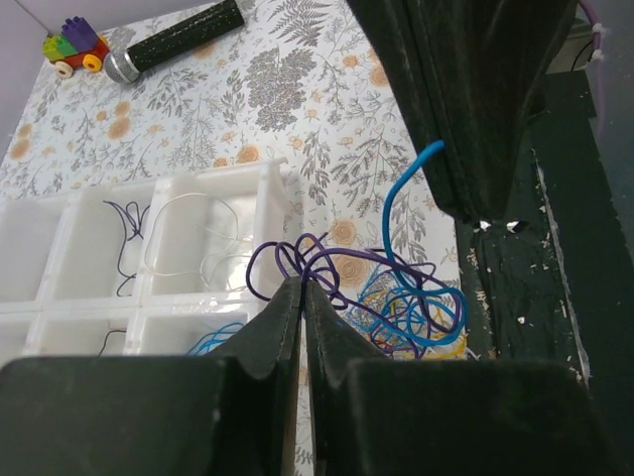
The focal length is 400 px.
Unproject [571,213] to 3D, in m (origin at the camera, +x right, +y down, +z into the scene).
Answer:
(0.240, -0.023, 0.376)

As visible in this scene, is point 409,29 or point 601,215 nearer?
point 409,29

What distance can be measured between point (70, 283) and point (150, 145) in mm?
235

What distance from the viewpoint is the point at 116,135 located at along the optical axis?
594 millimetres

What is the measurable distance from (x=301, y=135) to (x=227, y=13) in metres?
0.261

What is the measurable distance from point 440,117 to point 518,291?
1.079 feet

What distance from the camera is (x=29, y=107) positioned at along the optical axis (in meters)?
0.689

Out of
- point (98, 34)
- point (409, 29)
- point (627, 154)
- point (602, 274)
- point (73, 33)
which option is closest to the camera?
point (409, 29)

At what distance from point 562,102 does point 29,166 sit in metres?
0.753

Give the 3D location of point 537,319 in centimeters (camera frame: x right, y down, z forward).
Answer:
(19.6, 7.2, 35.1)

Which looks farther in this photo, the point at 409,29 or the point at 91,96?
the point at 91,96

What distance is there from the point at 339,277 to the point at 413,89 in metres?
0.331

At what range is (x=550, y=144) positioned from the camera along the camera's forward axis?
409mm

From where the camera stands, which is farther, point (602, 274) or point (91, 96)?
point (91, 96)

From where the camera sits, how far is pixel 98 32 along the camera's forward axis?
2.510ft

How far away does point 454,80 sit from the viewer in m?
0.081

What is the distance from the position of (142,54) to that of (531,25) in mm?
643

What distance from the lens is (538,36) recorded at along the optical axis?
0.095m

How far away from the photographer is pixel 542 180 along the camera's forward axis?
0.397 metres

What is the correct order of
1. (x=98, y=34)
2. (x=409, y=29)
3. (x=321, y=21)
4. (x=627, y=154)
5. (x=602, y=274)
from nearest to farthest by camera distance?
(x=409, y=29)
(x=602, y=274)
(x=627, y=154)
(x=321, y=21)
(x=98, y=34)

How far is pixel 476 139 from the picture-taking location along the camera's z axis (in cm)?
8.4

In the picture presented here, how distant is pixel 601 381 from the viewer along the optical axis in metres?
0.033

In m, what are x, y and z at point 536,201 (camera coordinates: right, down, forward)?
(0.217, -0.036, 0.392)
